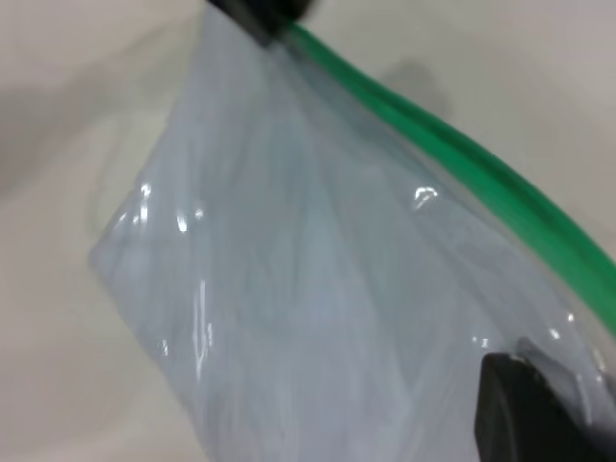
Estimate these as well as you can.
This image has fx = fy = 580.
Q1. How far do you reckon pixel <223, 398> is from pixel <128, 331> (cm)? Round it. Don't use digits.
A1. Eight centimetres

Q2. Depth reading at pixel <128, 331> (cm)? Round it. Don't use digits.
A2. Thirty-six centimetres

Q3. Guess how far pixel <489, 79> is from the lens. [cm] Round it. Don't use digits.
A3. Thirty-three centimetres

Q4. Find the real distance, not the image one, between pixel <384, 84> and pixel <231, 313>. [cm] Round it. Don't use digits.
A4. Sixteen centimetres

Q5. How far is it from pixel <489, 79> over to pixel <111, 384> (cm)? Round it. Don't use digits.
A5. Twenty-eight centimetres

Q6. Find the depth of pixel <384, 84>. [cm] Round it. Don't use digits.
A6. Thirty-five centimetres

